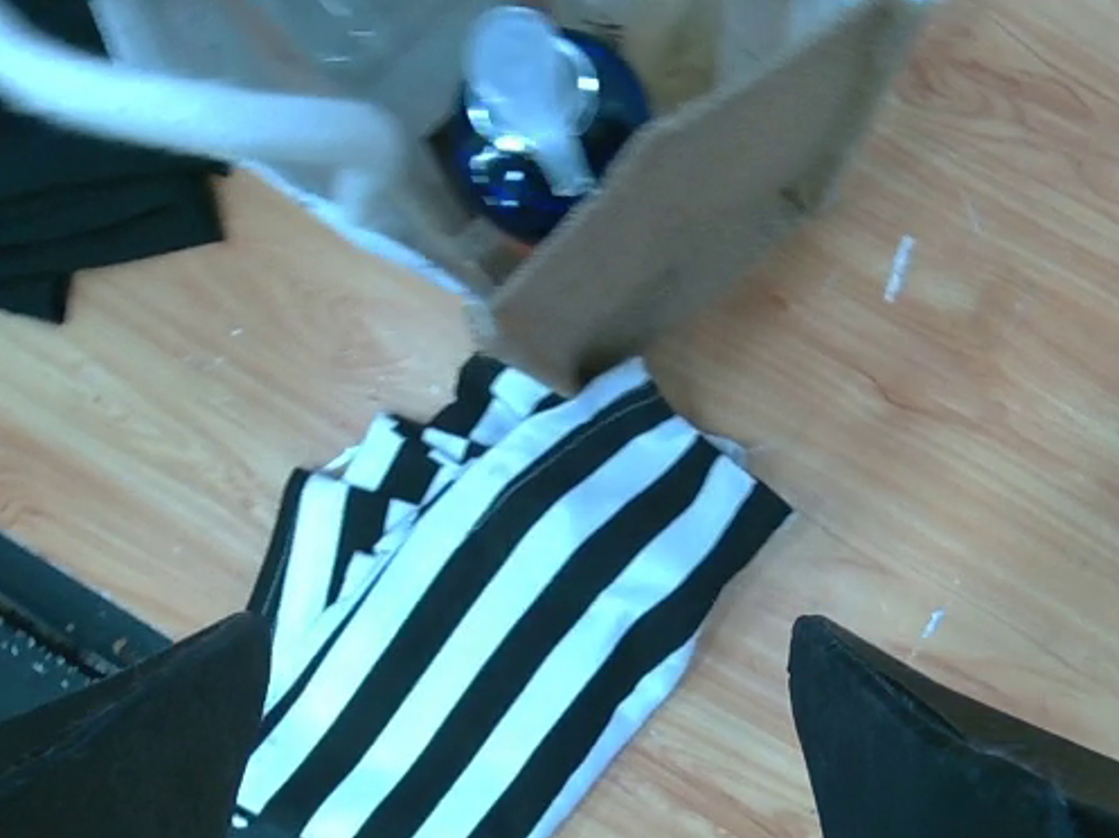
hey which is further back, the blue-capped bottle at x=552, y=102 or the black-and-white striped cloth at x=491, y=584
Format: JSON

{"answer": "black-and-white striped cloth"}

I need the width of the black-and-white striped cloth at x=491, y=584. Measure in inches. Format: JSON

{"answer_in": 9.5}

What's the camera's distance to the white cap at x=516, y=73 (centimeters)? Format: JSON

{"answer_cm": 18.6}

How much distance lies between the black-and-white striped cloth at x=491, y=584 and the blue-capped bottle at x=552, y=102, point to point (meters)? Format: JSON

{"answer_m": 0.207}

